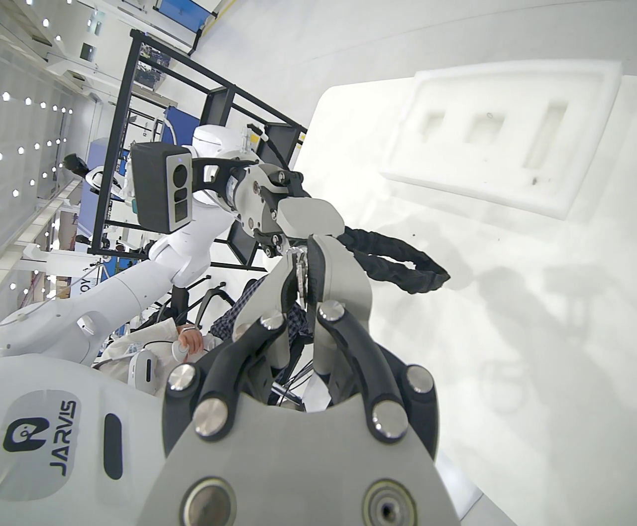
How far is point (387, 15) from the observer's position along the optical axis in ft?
4.456

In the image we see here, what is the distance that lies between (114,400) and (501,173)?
579 mm

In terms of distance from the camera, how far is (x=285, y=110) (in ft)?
6.752

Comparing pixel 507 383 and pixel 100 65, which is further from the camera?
pixel 100 65

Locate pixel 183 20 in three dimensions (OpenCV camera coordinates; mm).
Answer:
(-2416, -4531, 4194)

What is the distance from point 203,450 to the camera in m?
0.051

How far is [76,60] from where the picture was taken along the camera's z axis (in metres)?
4.096

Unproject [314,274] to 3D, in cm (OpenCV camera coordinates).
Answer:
(0.2, 0.9, 10.9)

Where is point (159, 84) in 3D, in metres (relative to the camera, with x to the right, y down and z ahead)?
(-3.095, -3.531, 4.663)

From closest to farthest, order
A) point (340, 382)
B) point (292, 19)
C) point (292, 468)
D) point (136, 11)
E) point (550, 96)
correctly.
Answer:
point (292, 468), point (340, 382), point (550, 96), point (292, 19), point (136, 11)

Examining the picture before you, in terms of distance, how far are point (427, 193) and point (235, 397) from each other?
0.471 meters

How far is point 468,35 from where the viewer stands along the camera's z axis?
98.8 cm

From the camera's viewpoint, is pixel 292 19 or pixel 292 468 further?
pixel 292 19

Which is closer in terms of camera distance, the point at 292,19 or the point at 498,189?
the point at 498,189

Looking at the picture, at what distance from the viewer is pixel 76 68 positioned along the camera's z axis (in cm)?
414.7

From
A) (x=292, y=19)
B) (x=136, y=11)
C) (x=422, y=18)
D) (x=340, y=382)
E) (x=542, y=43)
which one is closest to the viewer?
(x=340, y=382)

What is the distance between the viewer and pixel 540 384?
28.5 centimetres

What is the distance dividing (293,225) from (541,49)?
1.334 meters

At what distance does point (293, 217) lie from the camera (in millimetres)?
176

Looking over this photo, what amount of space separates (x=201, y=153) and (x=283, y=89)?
230.9 centimetres

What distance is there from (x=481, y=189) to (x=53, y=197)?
714.9 centimetres

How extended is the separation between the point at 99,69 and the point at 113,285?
671.6 cm

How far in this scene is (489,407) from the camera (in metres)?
0.322
